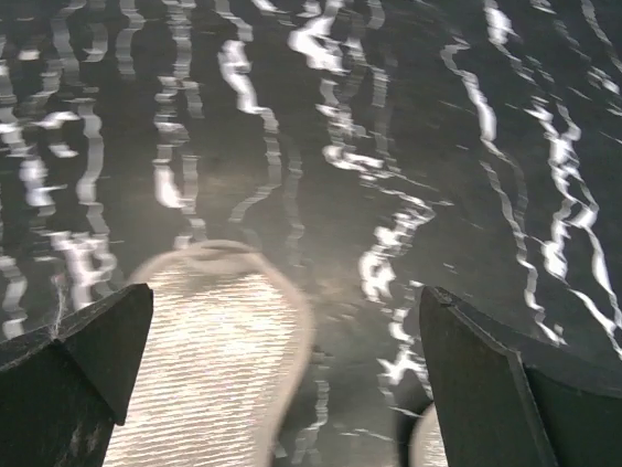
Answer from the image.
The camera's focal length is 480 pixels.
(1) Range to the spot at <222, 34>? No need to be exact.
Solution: It's 30 centimetres away.
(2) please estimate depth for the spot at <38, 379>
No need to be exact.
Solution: 8 centimetres from the camera.
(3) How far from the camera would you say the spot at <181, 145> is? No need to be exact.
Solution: Roughly 28 centimetres from the viewpoint.
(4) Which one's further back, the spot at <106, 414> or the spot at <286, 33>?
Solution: That's the spot at <286, 33>.
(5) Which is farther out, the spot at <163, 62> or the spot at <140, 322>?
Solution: I'd go with the spot at <163, 62>.
